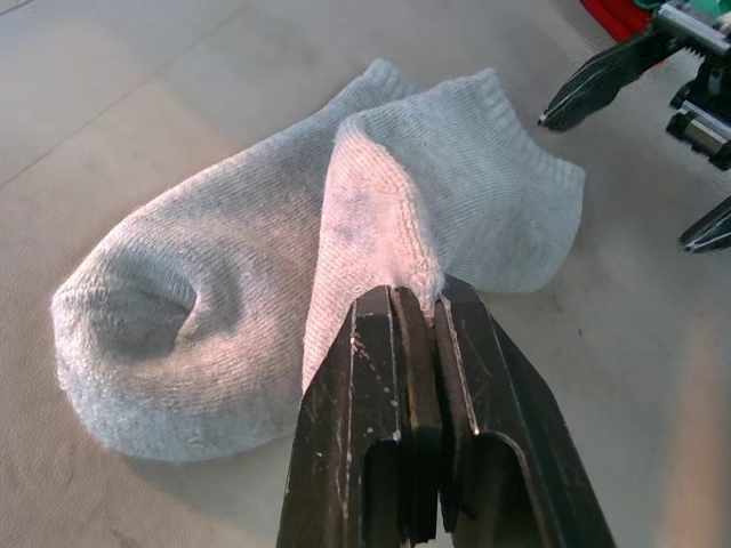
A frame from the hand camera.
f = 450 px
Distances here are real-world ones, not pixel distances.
Going straight from the point at (699, 509) to the point at (46, 356) covers 23 cm.
Of the point at (46, 356) and the point at (699, 509), the one with the larger depth is the point at (699, 509).
Straight-line distance, the point at (418, 96) to the point at (489, 18): 12 cm.
The direct distance between the point at (193, 306) and the point at (336, 175) works out to 5 cm.
For the point at (418, 96) versus the point at (218, 295), the deeper object is the point at (418, 96).
